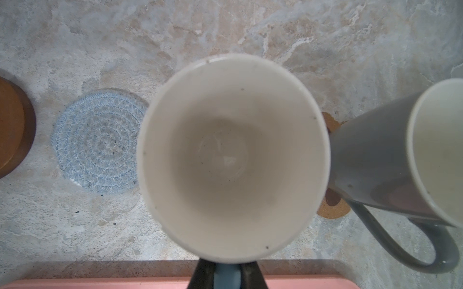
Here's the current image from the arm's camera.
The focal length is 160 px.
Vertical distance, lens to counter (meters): 0.192
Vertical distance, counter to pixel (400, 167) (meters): 0.108
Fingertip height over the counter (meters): 0.093
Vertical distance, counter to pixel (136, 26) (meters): 0.000
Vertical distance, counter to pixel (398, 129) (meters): 0.108
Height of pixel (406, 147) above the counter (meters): 0.112
